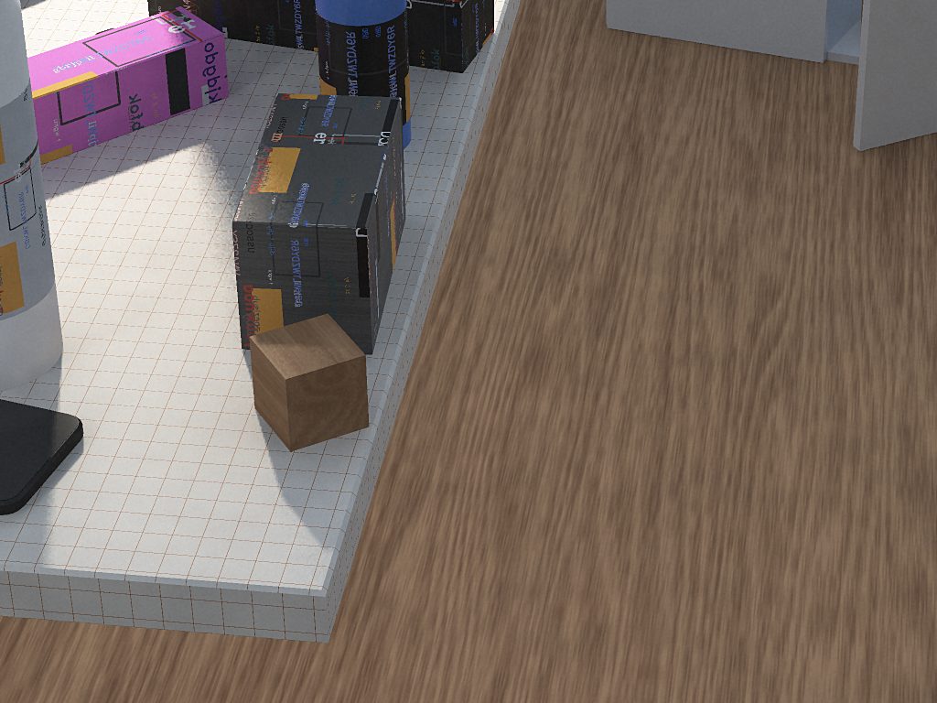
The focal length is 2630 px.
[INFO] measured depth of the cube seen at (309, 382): 4 feet
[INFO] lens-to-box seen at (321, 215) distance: 4 feet
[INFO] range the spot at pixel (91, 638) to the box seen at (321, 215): 4 feet
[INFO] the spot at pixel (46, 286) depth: 4 feet
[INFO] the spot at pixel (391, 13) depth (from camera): 5 feet
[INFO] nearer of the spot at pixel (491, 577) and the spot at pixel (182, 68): the spot at pixel (182, 68)
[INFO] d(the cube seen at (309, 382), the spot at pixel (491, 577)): 4 feet
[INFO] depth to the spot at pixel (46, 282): 4 feet
